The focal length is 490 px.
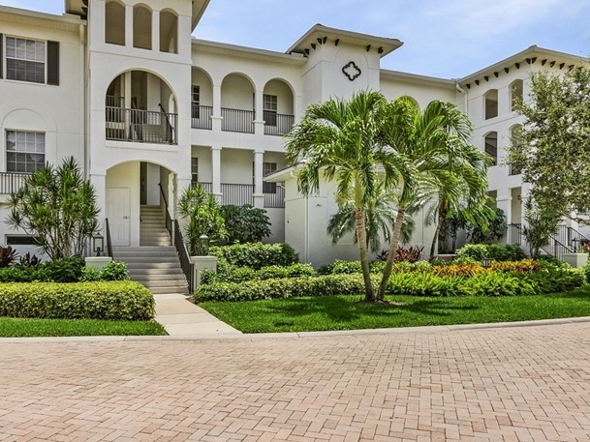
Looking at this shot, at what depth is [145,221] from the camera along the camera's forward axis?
769 inches

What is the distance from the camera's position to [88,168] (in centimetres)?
1701

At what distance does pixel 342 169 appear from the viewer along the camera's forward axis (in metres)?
12.3

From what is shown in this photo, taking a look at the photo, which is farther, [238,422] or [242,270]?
[242,270]

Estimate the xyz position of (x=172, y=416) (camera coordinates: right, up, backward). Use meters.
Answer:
(-1.25, -1.99, -4.93)

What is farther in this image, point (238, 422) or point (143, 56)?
point (143, 56)

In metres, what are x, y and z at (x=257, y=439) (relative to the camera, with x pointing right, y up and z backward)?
(-0.35, -1.97, -4.41)

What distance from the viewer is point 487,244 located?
2288 centimetres

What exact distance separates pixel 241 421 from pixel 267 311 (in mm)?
6563

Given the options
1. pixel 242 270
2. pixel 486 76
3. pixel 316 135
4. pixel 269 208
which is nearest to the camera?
pixel 316 135

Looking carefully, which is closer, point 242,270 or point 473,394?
point 473,394

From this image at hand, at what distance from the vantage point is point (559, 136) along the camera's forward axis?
51.8 ft

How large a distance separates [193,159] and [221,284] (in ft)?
33.9

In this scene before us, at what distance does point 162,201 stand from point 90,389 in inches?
581

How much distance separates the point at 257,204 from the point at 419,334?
13.0 m

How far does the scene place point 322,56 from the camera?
22.4m

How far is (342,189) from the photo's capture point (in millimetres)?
12700

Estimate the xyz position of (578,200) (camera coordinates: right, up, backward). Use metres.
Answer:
(8.82, 0.62, -15.95)

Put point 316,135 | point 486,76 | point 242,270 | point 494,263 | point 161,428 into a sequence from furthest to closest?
1. point 486,76
2. point 494,263
3. point 242,270
4. point 316,135
5. point 161,428

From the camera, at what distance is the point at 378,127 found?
12027 millimetres

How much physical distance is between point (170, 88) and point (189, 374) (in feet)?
45.4

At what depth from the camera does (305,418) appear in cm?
497

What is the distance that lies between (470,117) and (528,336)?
20.0m
